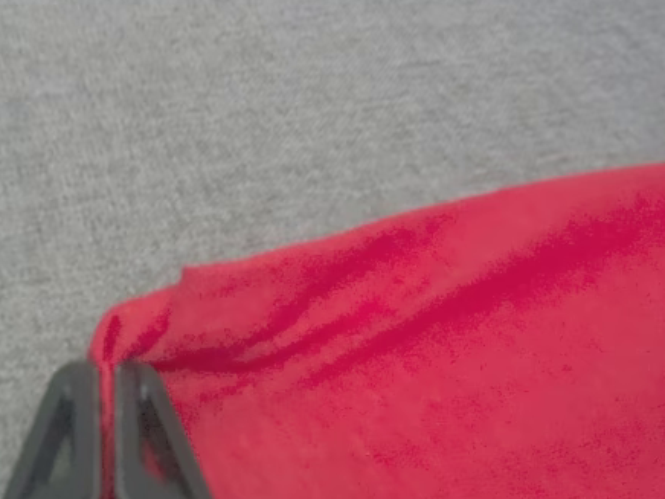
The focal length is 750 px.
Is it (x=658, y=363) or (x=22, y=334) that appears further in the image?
(x=658, y=363)

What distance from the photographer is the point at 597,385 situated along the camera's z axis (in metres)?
0.12

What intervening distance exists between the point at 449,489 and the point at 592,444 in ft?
0.07

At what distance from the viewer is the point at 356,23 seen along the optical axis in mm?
175

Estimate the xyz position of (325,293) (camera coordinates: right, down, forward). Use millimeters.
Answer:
(-1, 7, 120)

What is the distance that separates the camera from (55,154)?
13.1cm

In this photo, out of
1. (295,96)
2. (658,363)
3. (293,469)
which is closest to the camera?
(293,469)

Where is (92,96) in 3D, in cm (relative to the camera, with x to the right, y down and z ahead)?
(-4.6, -3.0, 14.4)

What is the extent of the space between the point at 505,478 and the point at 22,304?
0.07 m

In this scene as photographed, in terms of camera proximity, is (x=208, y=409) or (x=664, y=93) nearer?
(x=208, y=409)

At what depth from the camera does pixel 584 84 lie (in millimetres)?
169

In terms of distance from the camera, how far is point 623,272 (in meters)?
0.14

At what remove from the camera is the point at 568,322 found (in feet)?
0.42

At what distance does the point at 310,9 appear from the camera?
17.7 centimetres

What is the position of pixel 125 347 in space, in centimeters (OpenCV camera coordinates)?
(-2.9, 1.4, 10.4)

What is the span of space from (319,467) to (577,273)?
0.192ft

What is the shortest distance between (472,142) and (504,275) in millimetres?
32

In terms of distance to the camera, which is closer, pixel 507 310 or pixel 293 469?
pixel 293 469

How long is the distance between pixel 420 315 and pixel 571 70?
76 mm

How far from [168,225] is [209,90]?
0.04 metres

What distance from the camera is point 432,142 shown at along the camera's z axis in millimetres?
149

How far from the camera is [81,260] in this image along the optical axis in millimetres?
115

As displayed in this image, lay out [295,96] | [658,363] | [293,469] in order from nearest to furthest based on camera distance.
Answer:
[293,469], [658,363], [295,96]
